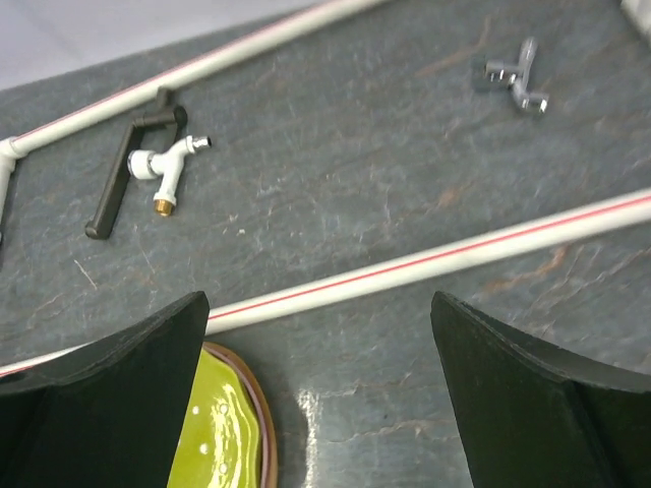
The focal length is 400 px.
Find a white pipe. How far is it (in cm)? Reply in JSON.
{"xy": [625, 210], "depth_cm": 32.1}
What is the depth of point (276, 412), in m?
0.374
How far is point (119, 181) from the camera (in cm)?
53.7
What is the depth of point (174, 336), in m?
0.117
